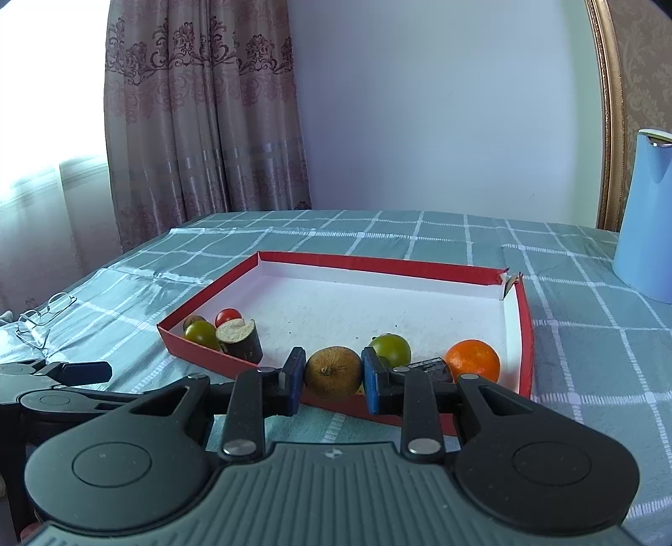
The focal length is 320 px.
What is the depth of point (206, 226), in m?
0.713
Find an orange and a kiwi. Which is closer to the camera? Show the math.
Orange: at (470, 355), depth ≈ 20.0 cm
Kiwi: at (334, 372), depth ≈ 12.2 cm
Compare the depths: 12.2 < 20.0
Closer: kiwi
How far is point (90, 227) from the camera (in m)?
0.805
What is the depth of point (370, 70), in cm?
101.2
